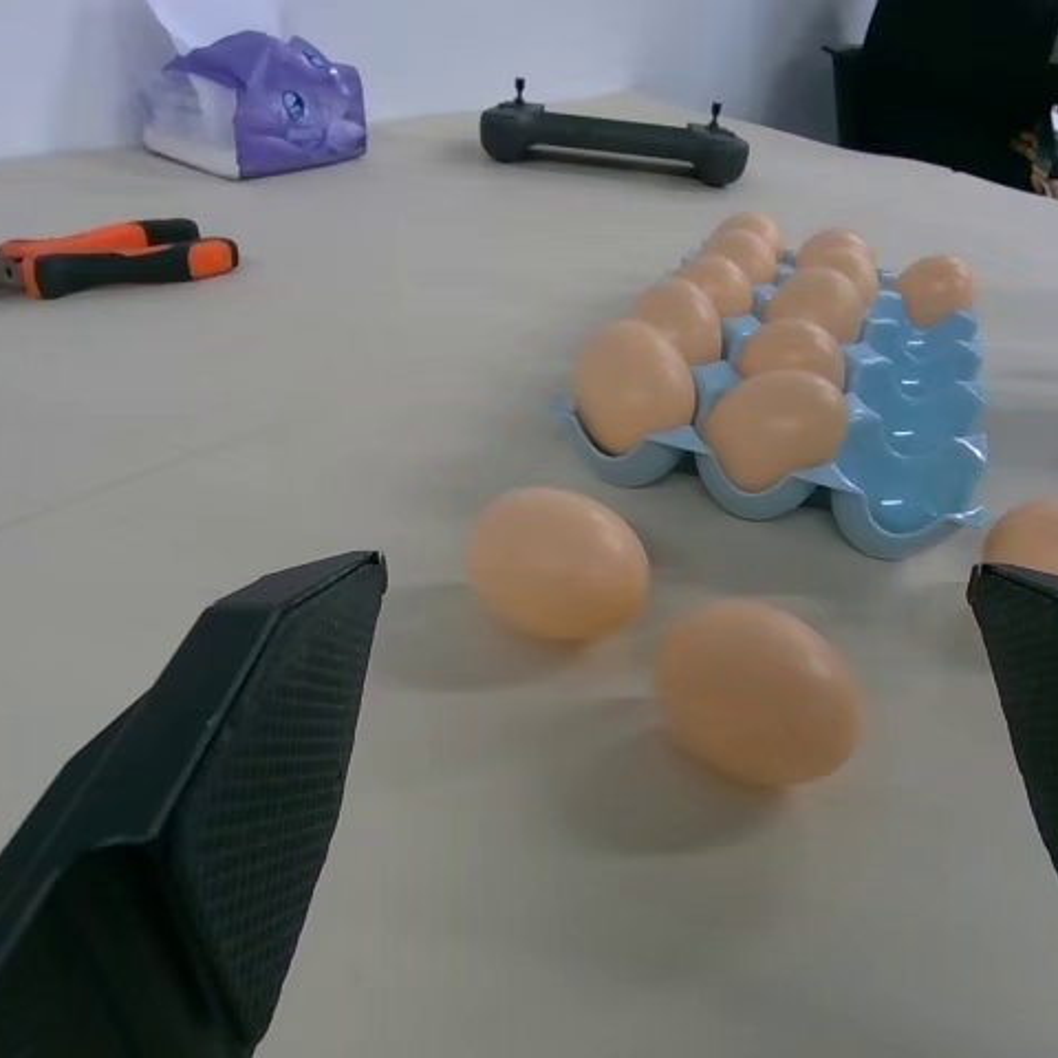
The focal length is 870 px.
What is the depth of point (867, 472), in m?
0.276
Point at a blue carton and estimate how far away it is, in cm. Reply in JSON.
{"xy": [900, 483], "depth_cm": 27.7}
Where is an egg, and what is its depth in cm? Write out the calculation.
Location: (759, 695)
Edges: (657, 693), (860, 693)
Apparent size = 860 - 657 = 203 px
Real size ~ 4.2 cm
Depth = focal length * real size / apparent size = 870 * 4.2 / 203 = 18.0 cm
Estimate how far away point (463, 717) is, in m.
0.197
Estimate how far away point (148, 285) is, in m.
0.404
